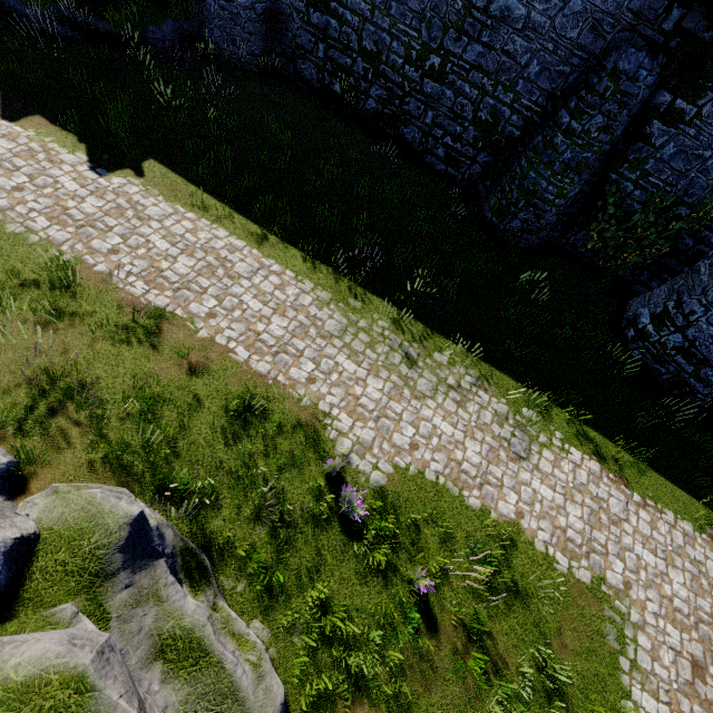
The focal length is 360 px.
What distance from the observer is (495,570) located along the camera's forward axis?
23.5ft

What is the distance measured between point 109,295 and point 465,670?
992 cm

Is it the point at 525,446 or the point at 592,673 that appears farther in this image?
the point at 525,446

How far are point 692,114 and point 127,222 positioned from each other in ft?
53.0

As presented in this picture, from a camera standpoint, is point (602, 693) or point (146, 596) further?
point (602, 693)

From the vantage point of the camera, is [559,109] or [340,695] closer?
[340,695]

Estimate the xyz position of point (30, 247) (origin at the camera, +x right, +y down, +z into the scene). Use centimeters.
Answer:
(-714, -238, 781)

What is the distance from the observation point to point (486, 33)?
449 inches

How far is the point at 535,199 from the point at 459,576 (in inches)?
467

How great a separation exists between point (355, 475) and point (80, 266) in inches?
298

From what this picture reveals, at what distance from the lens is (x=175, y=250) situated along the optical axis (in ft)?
29.2

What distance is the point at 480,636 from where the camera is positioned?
652 centimetres

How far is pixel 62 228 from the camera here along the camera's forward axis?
8.28 metres

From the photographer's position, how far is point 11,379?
20.1 feet

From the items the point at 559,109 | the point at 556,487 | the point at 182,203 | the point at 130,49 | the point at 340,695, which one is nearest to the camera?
the point at 340,695

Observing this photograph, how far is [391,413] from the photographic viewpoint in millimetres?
8328

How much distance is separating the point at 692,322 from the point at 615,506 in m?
6.65

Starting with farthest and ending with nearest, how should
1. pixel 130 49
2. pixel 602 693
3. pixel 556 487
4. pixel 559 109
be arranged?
1. pixel 130 49
2. pixel 559 109
3. pixel 556 487
4. pixel 602 693

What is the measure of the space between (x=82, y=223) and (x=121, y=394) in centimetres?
500

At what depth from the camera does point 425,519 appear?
287 inches

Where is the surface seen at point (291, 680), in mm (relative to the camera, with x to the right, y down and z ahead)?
(-990, 4915, 5414)

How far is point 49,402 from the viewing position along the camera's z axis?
6.12m

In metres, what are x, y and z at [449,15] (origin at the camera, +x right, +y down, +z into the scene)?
(3.00, -11.02, 11.51)
